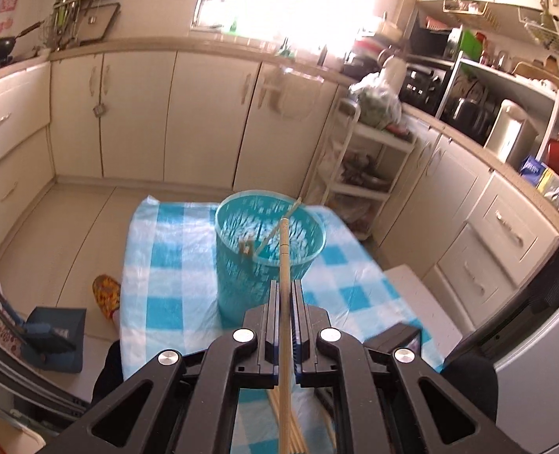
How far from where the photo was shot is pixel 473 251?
2.154 feet

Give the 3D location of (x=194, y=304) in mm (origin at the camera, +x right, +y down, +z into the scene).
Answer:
(-129, 118, 338)

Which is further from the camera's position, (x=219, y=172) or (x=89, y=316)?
(x=219, y=172)

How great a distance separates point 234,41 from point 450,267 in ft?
5.576

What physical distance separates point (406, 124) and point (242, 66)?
831 mm

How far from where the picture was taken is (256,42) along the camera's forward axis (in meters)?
1.221

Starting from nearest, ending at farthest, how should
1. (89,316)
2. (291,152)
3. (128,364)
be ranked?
(128,364)
(89,316)
(291,152)

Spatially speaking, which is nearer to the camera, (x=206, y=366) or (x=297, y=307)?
(x=206, y=366)

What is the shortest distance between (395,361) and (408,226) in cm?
111.5

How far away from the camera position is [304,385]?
6.8 centimetres

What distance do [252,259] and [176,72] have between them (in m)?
1.001

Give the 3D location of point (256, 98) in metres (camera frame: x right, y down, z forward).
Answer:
(-0.104, -0.569, 0.957)

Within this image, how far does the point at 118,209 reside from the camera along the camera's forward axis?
3.313ft

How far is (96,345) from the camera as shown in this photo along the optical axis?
533mm

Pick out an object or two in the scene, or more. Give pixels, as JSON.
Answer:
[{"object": "single chopstick", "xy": [284, 325]}]

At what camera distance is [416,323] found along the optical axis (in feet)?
1.283

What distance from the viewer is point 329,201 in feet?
3.772

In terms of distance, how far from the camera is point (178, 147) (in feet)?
3.447
